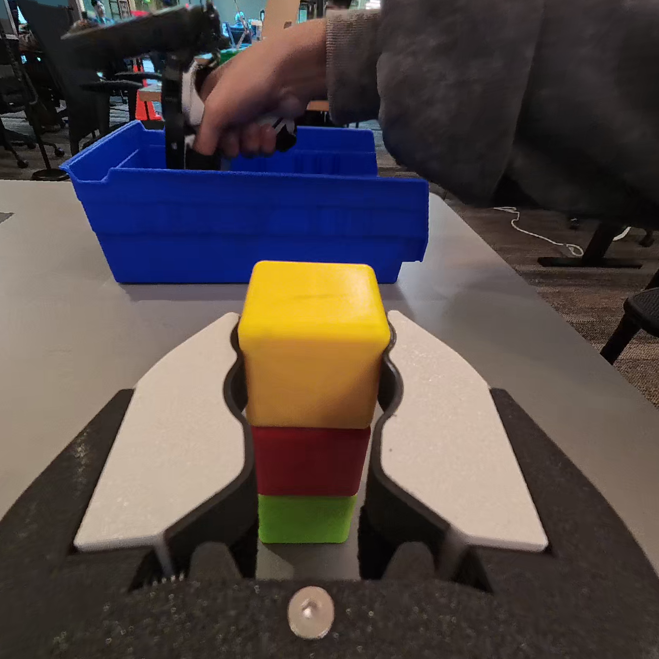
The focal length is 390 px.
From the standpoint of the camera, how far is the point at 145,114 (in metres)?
1.82

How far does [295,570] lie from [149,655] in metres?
0.14

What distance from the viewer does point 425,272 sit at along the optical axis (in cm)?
41.2

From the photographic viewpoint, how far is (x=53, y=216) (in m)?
0.47

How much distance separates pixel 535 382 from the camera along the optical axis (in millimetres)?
284

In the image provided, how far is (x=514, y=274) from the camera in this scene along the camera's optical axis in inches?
16.69

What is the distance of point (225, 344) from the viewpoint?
106 mm

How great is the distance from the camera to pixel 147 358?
0.27 meters

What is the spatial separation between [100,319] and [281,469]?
24.7 cm

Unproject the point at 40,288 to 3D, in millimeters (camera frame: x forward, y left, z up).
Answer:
(336, 258, 36)

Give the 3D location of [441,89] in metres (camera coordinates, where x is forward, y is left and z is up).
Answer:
(0.296, -0.082, 0.177)

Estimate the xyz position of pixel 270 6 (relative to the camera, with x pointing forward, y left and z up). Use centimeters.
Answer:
(217.1, 33.2, 176.1)

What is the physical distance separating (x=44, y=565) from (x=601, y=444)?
28.2cm

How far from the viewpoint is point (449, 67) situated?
11.33 inches

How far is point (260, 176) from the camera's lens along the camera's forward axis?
298mm
